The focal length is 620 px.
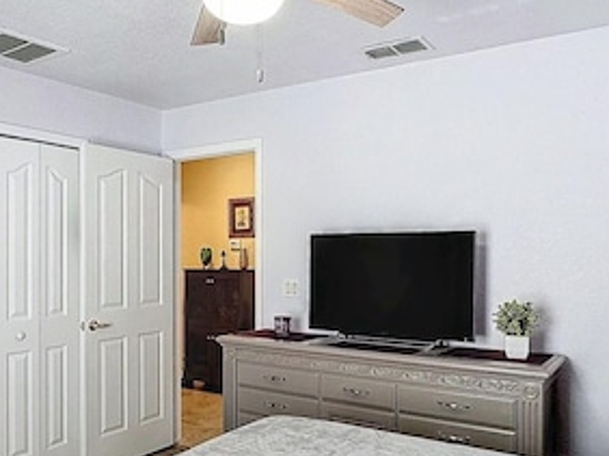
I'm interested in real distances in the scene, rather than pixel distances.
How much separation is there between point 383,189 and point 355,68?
2.42 feet

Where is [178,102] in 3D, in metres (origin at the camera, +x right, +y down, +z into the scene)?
(-0.92, -0.89, 4.44)

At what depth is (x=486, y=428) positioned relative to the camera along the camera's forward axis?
2924 mm

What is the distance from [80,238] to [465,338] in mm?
2413

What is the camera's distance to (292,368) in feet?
11.5

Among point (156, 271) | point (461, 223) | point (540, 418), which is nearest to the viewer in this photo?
point (540, 418)

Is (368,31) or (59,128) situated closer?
(368,31)

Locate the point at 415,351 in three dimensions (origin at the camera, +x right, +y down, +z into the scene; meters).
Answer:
(0.61, 0.69, 3.40)

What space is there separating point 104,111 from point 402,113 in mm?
1990

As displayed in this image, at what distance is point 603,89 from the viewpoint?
10.3 ft

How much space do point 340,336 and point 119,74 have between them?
6.85ft

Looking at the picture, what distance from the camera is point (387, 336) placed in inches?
138

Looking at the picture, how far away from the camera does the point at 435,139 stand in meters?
3.61

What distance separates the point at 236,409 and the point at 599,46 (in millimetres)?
2789

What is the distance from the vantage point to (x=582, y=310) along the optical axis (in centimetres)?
315

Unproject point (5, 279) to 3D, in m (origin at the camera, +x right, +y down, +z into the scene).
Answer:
(-1.74, 0.31, 3.48)

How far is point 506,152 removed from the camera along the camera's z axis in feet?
11.1

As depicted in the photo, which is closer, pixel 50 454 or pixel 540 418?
pixel 540 418

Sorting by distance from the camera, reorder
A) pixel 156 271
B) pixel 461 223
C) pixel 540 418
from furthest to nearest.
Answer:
pixel 156 271 → pixel 461 223 → pixel 540 418

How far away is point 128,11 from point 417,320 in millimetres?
2152

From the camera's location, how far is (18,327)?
353 cm

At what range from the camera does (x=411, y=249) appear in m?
3.49
